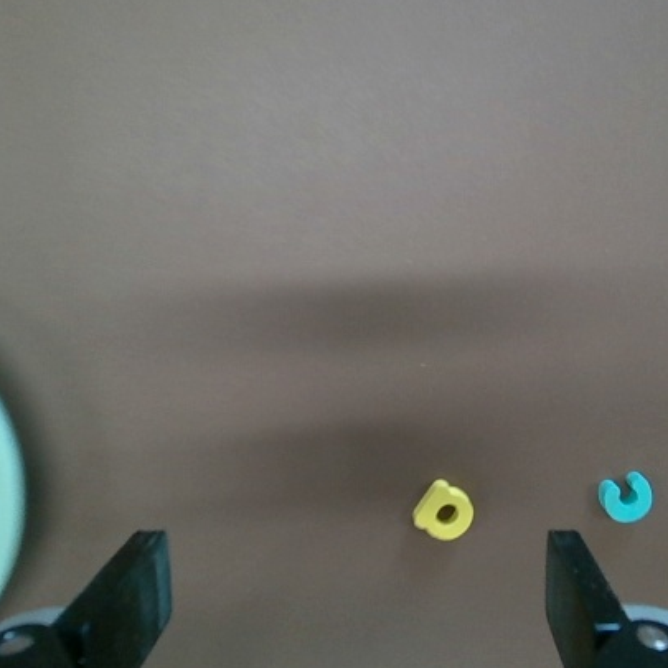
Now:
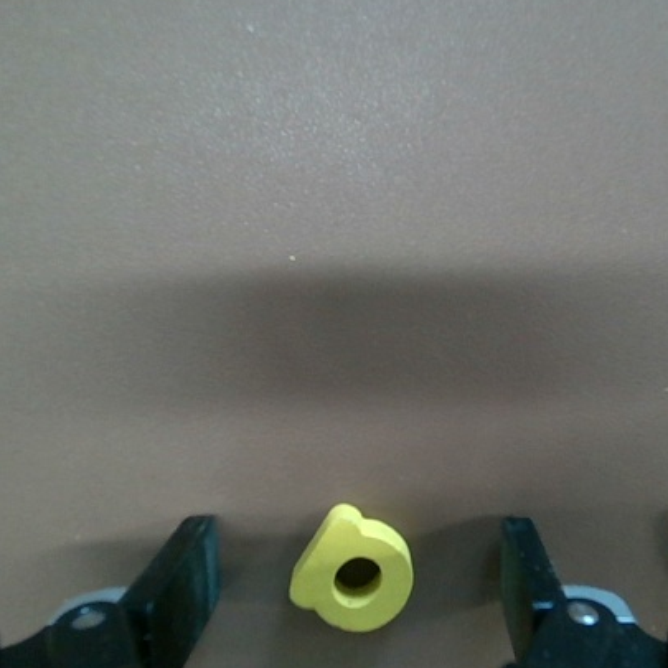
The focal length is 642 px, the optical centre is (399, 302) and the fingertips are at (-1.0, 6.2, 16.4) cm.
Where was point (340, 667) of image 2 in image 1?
[436, 555]
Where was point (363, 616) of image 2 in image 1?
[449, 532]
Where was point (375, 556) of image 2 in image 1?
[455, 504]
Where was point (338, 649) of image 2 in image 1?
[434, 548]
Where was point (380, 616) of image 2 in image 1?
[457, 532]
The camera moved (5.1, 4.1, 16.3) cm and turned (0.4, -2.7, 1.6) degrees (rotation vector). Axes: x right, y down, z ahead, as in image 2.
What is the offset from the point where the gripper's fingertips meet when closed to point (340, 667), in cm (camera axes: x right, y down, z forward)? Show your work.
Same point in image 1: (436, 555)
Lens distortion: small
With the camera's turn undone = (436, 555) rotated by (-0.4, 2.7, -1.6) degrees = (474, 560)
Disparity in x = 474 - 340 = 134 px
Pixels from centre = 474 - 399 = 75 px
Depth = (focal length * move right - pixels from centre * move ahead) / disparity = (642 * 5.1 - 75 * 16.3) / 134 = (3274.2 - 1222.5) / 134 = 2051.7 / 134 = 15.3 cm
Right of the camera = (x - centre x) * depth / focal length = (340 - 399) * 15.3 / 642 = -1.4 cm
Down from the camera = (y - centre y) * depth / focal length = (667 - 302) * 15.3 / 642 = 8.7 cm
Offset = (right, down, depth) - fingertips = (-1.4, 8.7, 15.3) - (-1.0, 6.2, 16.4) = (-0.4, 2.5, -1.1) cm
Between the fingers? no
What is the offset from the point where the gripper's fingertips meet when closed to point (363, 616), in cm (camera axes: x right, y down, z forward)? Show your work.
Same point in image 1: (449, 532)
Lens distortion: small
With the camera's turn undone = (449, 532) rotated by (-0.4, 2.7, -1.6) degrees = (486, 536)
Disparity in x = 486 - 363 = 123 px
Pixels from centre = 486 - 399 = 87 px
Depth = (focal length * move right - pixels from centre * move ahead) / disparity = (642 * 5.1 - 87 * 16.3) / 123 = (3274.2 - 1418.1) / 123 = 1856.1 / 123 = 15.1 cm
Right of the camera = (x - centre x) * depth / focal length = (363 - 399) * 15.1 / 642 = -0.8 cm
Down from the camera = (y - centre y) * depth / focal length = (616 - 302) * 15.1 / 642 = 7.4 cm
Offset = (right, down, depth) - fingertips = (-0.8, 7.4, 15.1) - (-1.0, 6.2, 16.4) = (0.2, 1.2, -1.3) cm
Between the fingers? maybe
